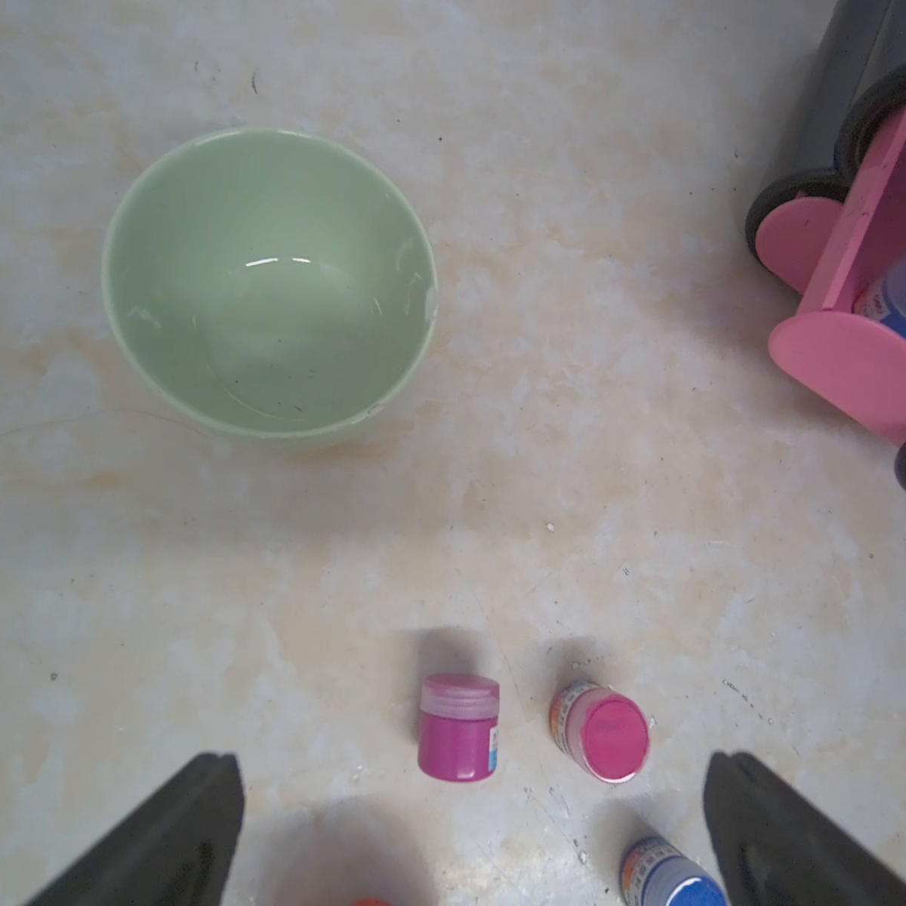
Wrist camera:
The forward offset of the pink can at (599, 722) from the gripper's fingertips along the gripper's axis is 8 centimetres.
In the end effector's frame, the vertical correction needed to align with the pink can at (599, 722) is 9 centimetres down.
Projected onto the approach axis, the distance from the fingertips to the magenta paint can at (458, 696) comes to 8 centimetres.
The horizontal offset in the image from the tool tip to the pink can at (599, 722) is 6 centimetres right.
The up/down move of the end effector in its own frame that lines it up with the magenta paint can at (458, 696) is 8 centimetres down.
